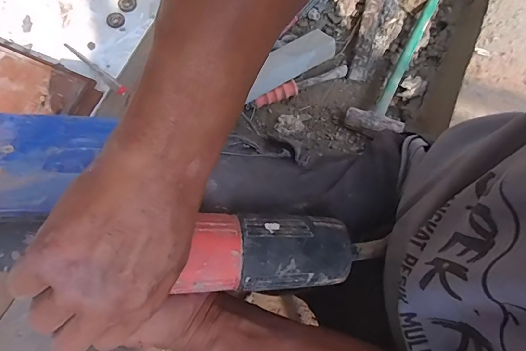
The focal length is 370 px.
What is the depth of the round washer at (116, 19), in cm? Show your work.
Edges: (106, 20), (125, 20)
True size ~ 3.2 cm
Apparent size = 125 - 106 = 19 px
Distance from the camera = focal length * true size / apparent size = 370 * 3.2 / 19 = 62.3 cm
